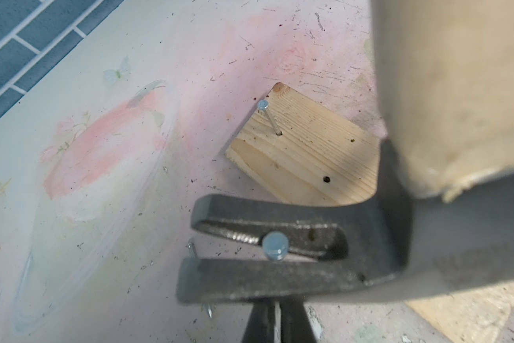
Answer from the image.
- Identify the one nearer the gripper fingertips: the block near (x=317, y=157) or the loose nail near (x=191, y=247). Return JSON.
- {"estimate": "block"}
